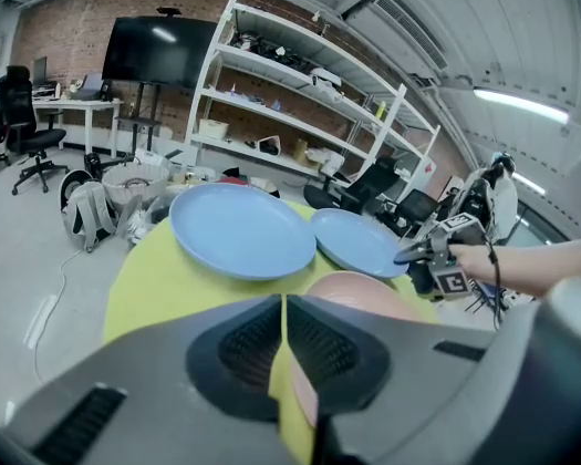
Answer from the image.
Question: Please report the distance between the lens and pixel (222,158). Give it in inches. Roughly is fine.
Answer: about 76 in

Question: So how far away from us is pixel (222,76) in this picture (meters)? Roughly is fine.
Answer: about 1.34 m

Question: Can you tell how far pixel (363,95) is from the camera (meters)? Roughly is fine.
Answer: about 1.79 m

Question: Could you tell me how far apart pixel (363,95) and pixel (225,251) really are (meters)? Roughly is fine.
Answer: about 2.72 m

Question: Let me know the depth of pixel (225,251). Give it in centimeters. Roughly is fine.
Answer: about 23 cm

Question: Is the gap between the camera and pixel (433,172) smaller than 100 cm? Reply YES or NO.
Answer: NO

